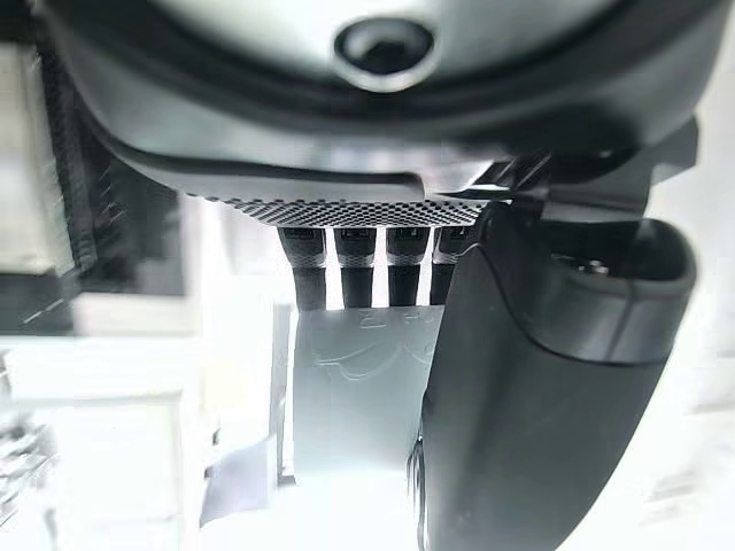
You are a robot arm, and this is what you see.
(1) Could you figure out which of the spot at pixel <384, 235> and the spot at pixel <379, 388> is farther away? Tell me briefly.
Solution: It's the spot at pixel <384, 235>.
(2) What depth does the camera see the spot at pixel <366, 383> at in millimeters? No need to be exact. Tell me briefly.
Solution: Somewhere near 123 mm.
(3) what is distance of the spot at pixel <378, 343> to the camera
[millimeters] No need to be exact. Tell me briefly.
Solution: Looks like 129 mm.
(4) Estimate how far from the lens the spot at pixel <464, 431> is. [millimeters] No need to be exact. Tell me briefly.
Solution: Around 72 mm.
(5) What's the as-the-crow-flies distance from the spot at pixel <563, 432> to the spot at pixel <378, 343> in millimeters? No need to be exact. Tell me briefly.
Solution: Best guess: 74 mm.
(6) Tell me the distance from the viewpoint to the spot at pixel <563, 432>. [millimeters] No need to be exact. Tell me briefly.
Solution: The camera is 64 mm from the spot at pixel <563, 432>.
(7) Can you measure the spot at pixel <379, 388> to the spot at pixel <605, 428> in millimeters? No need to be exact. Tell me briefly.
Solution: approx 73 mm
